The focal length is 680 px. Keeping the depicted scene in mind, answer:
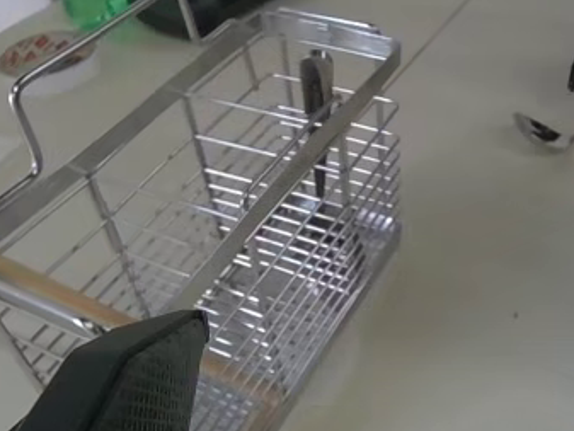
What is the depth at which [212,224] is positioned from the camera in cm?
40.9

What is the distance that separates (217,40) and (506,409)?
22.5cm

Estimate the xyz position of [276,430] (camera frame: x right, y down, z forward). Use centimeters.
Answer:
(-0.5, 10.4, 32.0)

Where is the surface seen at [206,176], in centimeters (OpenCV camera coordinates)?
(-3.9, -1.9, 35.3)

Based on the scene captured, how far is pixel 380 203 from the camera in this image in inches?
14.65

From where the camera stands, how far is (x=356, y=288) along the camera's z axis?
1.234ft

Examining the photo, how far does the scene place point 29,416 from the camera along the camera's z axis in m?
0.068

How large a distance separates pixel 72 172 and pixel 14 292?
0.205ft

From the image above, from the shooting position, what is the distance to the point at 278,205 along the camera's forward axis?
243 millimetres

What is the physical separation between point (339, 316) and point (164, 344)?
285 millimetres

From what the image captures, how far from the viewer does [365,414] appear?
320mm

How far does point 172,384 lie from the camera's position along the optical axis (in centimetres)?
8.9

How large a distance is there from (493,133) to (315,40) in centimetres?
19.1

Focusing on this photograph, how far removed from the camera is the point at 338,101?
0.285 meters

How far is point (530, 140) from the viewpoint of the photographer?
0.464 metres

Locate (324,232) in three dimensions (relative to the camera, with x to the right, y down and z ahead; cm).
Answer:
(1.9, 0.9, 32.8)

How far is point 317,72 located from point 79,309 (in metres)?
0.127
